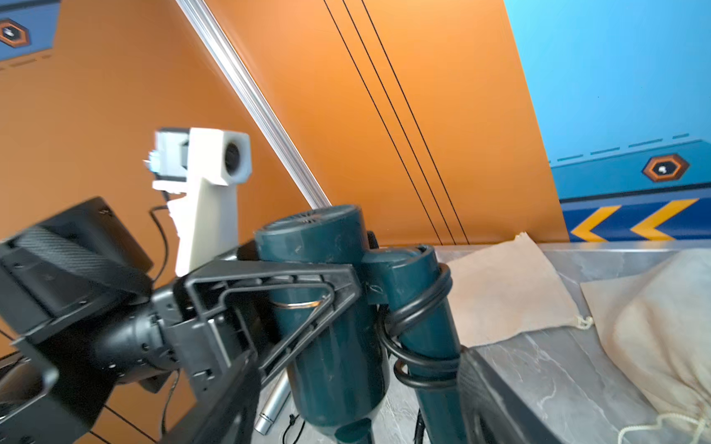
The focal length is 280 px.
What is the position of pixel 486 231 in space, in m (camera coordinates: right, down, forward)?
(0.302, 0.019, 0.643)

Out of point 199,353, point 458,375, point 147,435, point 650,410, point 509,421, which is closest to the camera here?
point 509,421

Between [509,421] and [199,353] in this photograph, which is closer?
[509,421]

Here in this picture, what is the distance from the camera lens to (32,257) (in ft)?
0.53

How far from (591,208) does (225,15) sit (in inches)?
34.74

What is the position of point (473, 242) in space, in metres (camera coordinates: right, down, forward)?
(0.288, 0.045, 0.682)

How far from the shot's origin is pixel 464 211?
641 mm

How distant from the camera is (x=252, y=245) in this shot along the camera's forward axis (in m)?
0.18

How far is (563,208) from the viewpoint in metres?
0.52

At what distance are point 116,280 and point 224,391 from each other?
0.15 m

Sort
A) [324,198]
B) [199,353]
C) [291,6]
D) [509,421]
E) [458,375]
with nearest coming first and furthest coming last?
[509,421]
[458,375]
[199,353]
[291,6]
[324,198]

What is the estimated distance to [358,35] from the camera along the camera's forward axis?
52.0 centimetres

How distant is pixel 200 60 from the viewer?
0.69 meters

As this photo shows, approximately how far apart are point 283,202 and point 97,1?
1.833 ft

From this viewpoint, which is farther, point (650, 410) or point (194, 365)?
point (650, 410)

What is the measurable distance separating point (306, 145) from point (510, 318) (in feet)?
2.05

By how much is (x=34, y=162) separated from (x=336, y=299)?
2.211 ft

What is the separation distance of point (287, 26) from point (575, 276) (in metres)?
0.72

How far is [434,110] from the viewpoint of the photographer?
534 mm

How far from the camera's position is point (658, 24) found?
0.32m

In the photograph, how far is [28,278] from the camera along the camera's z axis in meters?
0.16

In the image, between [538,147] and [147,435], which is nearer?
[538,147]

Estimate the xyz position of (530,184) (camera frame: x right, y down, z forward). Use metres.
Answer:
(0.331, -0.068, 0.520)
